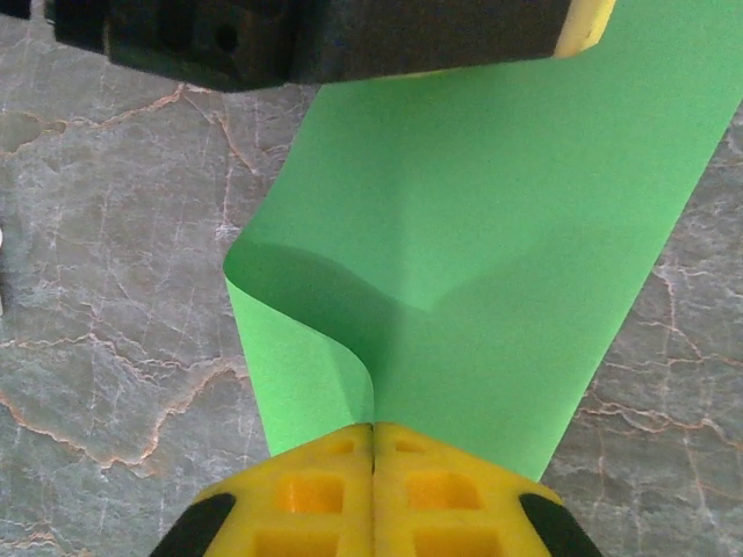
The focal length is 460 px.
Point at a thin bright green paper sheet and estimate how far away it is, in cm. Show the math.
Pixel: (455, 238)
Edge pixels: (305, 119), (635, 294)
Span in pixels = sqrt((635 - 305)^2 + (294 - 119)^2) = 374 px
Real span ≈ 9.8 cm
Depth = focal length * real span / span in pixels = 460 * 9.8 / 374 = 12.1 cm
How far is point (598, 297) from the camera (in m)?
0.102
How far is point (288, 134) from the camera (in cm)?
13.5
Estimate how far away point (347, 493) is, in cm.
6.5
